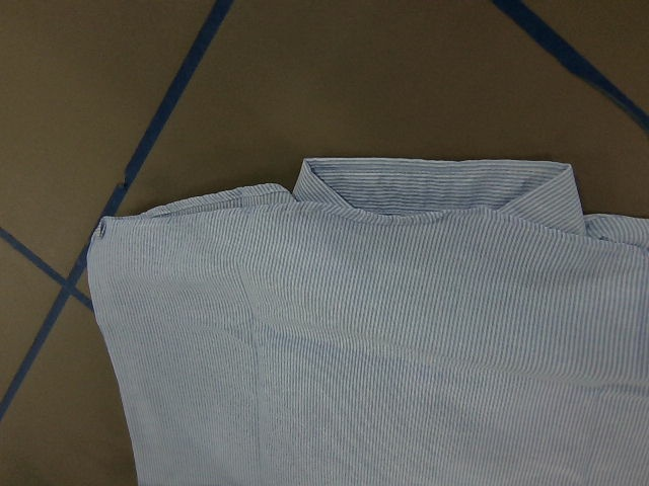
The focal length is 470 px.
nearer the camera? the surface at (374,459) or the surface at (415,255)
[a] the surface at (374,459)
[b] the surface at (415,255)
b
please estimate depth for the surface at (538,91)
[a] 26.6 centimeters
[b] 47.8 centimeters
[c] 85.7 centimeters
a
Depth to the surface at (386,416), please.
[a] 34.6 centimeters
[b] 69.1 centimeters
a
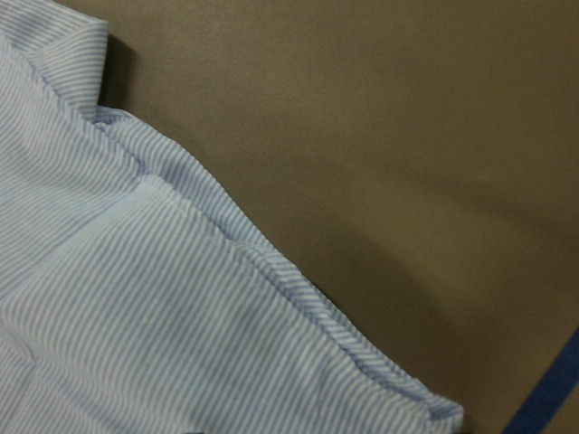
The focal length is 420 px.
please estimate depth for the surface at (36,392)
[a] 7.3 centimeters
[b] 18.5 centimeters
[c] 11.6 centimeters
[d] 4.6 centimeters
b
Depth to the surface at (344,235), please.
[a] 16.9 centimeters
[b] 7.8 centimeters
a
